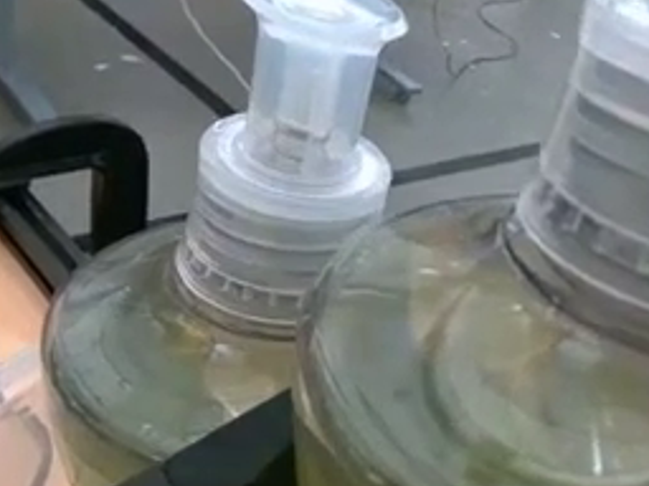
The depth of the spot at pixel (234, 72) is 2.5 m.
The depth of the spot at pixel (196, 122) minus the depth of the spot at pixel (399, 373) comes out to 2.2 m.
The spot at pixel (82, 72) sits 2.4 m from the camera.
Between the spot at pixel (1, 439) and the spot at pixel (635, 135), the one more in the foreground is the spot at pixel (635, 135).
